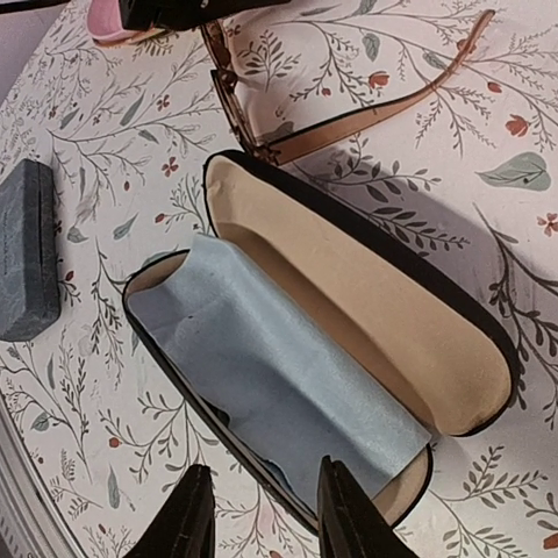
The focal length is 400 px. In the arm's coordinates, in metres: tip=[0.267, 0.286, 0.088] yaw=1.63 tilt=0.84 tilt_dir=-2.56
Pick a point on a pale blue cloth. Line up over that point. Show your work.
Pale blue cloth: pixel (300, 401)
Spot straight below the gripper: (339, 443)
Gap right in the picture ≈ -0.017 m
Gap up in the picture ≈ 0.018 m
Picture right, in the arm's axes = (cos(yaw), sin(yaw)) = (cos(1.63), sin(1.63)) = (-0.059, 0.998)
Picture up, in the arm's axes = (-sin(yaw), cos(yaw)) = (-0.998, -0.059)
Move = gap right · picture right + gap up · picture up = -0.017 · (-0.059, 0.998) + 0.018 · (-0.998, -0.059) = (-0.017, -0.018) m
Goal = tip + move = (0.267, 0.286) + (-0.017, -0.018) = (0.250, 0.268) m
Length of the move = √((-0.017)² + (-0.018)²) = 0.025 m
Already lined up (within 0.02 m)? 0.025 ≥ 0.02, so no
